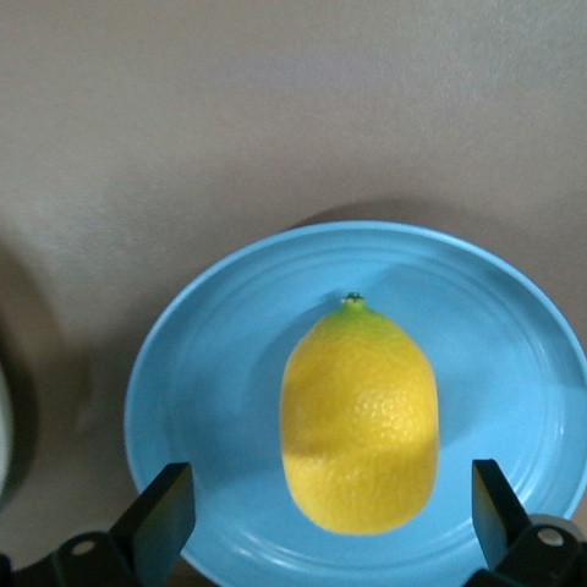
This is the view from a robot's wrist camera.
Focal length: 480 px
Prompt: Tell me how far into the scene the lemon at pixel <358, 420> sits, measured from the camera.
Response: Roughly 6.3 inches.

Prompt: is the lemon at pixel <358, 420> over 1 inch wide
Response: Yes.

Prompt: Tell me how long the lemon at pixel <358, 420> is, end to end.
Response: Roughly 3.5 inches.

Prompt: Not the pixel distance, the real one: how far is the blue plate at pixel <521, 368> from the lemon at pixel <358, 420>?
Response: Roughly 3.3 inches.

